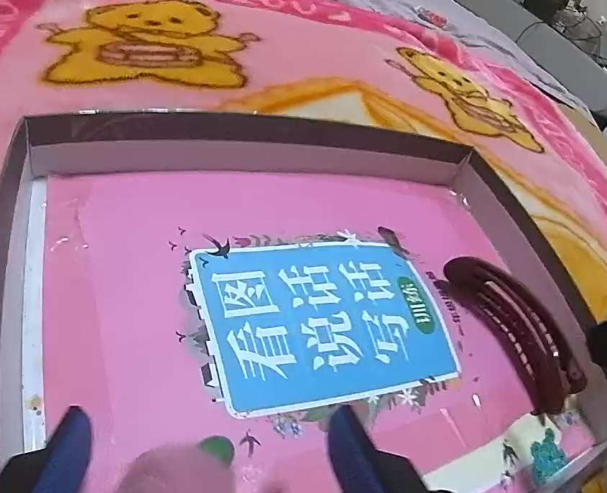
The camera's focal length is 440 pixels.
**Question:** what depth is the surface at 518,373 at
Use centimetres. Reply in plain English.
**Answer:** Roughly 22.3cm from the viewpoint.

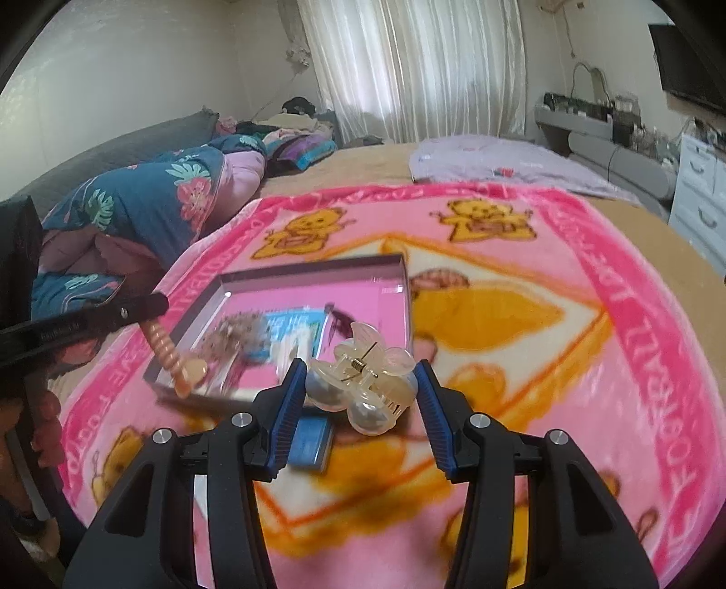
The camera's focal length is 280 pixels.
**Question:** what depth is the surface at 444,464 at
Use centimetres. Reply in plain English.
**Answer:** Roughly 6.5cm from the viewpoint.

